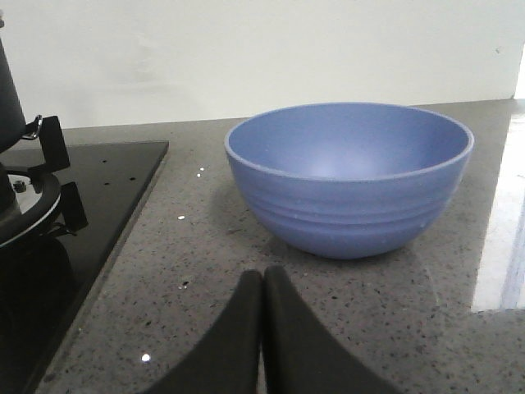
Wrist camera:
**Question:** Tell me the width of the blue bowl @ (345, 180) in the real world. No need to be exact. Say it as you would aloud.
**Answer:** twelve centimetres

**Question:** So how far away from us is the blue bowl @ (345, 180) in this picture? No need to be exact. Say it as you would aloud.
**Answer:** nineteen centimetres

